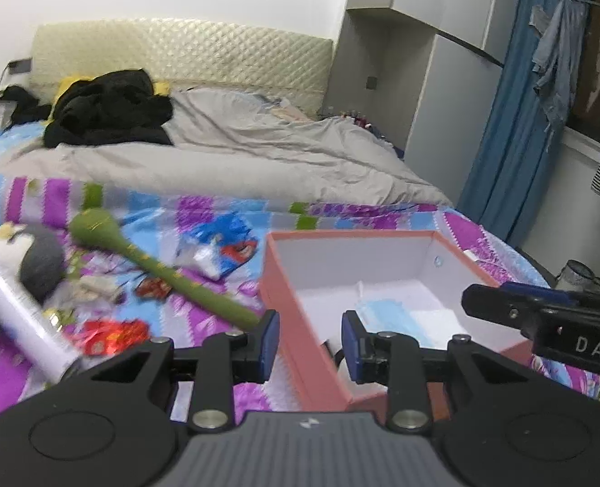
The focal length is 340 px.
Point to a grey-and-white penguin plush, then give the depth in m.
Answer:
(36, 268), 0.408 m

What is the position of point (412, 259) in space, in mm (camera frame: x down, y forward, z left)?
(34, 669, -229)

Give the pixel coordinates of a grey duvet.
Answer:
(244,155)

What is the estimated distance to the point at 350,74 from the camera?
214.0cm

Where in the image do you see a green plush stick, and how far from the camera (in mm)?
(153, 268), 555 mm

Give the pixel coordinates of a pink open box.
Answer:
(287, 291)

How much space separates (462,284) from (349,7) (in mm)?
2037

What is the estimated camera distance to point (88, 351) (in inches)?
15.60

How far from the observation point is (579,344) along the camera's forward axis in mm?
97

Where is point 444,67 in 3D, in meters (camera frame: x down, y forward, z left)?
(-1.119, 1.807, -0.913)

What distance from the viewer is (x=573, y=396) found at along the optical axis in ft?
0.17

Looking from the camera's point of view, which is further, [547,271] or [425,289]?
[547,271]

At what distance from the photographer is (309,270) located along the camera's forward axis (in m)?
0.60

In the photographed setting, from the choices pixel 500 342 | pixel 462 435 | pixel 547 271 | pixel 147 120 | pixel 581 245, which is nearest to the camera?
pixel 462 435

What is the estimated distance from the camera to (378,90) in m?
2.25

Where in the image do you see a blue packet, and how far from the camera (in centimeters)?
(221, 245), 62.8 centimeters

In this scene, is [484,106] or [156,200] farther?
[484,106]

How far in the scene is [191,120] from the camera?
1.10 m

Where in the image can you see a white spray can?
(17, 313)

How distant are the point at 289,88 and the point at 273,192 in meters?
1.48

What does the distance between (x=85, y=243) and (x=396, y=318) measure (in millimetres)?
613

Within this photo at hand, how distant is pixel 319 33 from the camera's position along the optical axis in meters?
1.97

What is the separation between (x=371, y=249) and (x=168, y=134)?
796 millimetres
